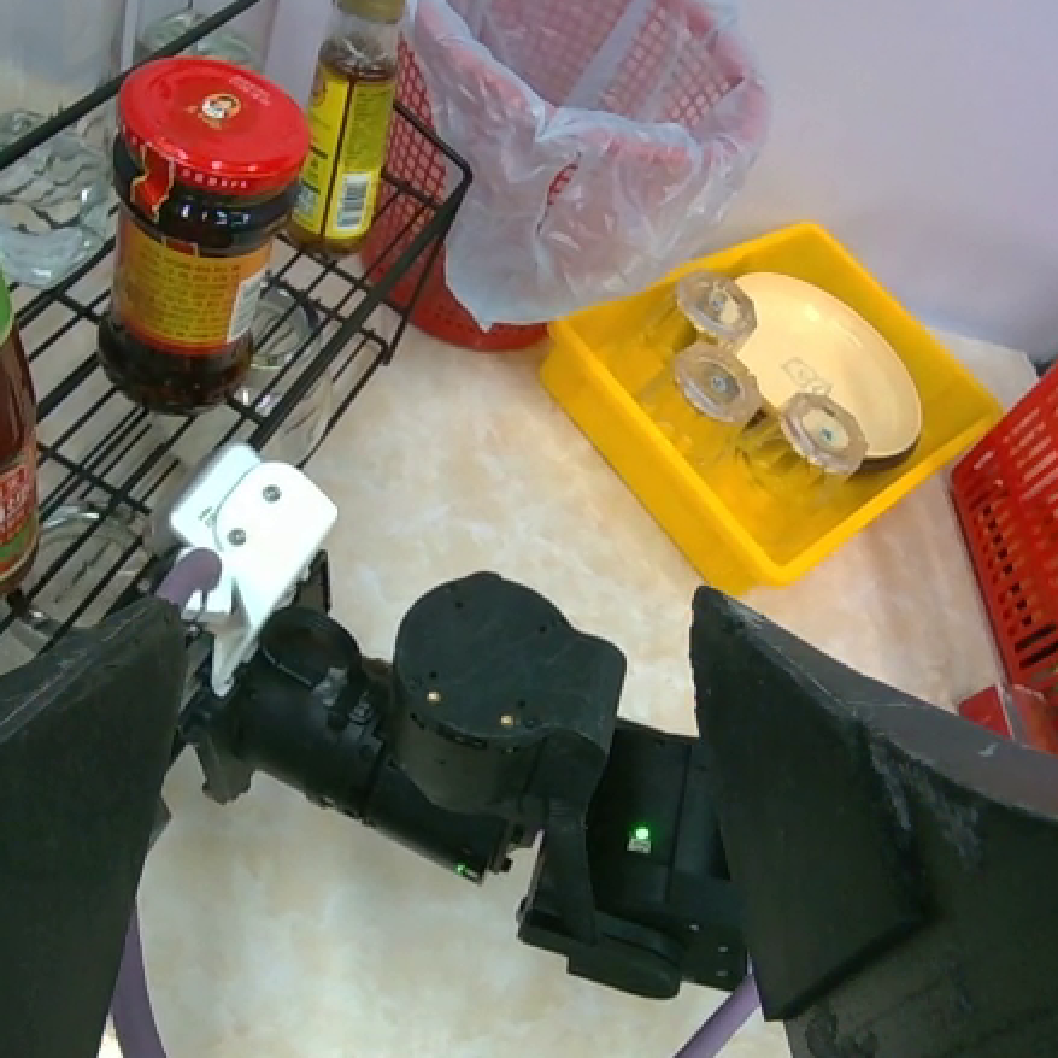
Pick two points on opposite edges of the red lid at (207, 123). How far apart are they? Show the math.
Actual size ≈ 6.4 cm
Edge pixels: (119, 94), (304, 156)
Apparent size = sqrt((304 - 119)^2 + (156 - 94)^2) = 195 px
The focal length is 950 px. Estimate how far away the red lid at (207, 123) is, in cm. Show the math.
Depth = focal length * actual size / apparent size = 950 * 6.4 / 195 = 31.2 cm
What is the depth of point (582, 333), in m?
0.698
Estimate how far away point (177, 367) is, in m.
0.383
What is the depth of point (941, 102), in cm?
77.8
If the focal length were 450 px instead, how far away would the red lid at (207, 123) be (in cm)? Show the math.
Depth = focal length * actual size / apparent size = 450 * 6.4 / 195 = 14.8 cm
